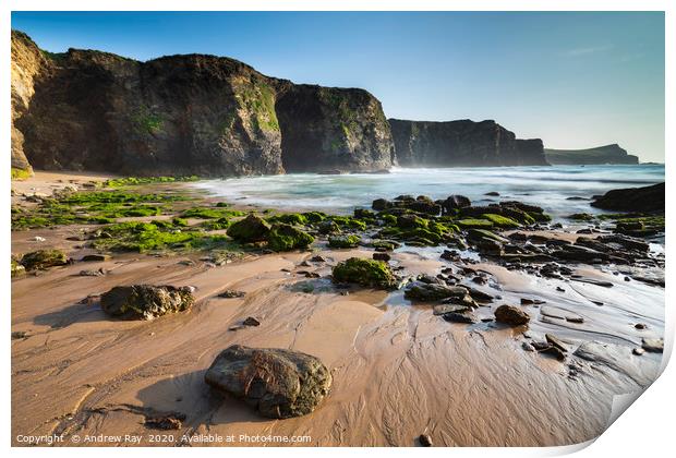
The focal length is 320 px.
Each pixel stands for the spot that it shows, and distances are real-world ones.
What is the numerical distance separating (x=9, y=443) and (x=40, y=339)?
1.59 metres

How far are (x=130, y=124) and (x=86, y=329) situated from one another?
44181 mm

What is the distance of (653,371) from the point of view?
142 inches

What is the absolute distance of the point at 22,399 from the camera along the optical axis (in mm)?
2729

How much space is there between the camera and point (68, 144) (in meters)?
35.6

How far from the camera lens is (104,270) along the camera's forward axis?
6258 mm

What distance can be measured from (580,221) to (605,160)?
61631 mm

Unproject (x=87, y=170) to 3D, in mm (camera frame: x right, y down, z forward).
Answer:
(-29514, -6880, 37875)

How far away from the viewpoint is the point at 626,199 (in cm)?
1705

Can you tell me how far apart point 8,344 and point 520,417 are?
4.56 meters

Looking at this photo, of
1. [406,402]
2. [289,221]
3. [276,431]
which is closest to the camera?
[276,431]

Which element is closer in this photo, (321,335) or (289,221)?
(321,335)

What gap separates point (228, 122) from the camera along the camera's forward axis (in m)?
46.2

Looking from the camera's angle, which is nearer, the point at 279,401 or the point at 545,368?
the point at 279,401

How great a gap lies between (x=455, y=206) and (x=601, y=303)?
496 inches

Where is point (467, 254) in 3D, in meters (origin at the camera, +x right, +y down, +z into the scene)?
(3.55, 0.70, 8.81)

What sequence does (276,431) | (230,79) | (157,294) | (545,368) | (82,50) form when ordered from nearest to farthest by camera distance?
(276,431), (545,368), (157,294), (82,50), (230,79)

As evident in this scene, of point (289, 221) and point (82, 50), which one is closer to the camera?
point (289, 221)

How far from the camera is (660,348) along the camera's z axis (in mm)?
3994

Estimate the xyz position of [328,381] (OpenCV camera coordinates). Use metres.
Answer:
(-0.09, 1.43, 3.01)

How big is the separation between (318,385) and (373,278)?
10.7ft

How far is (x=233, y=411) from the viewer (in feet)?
8.57

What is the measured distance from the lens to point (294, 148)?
229 feet
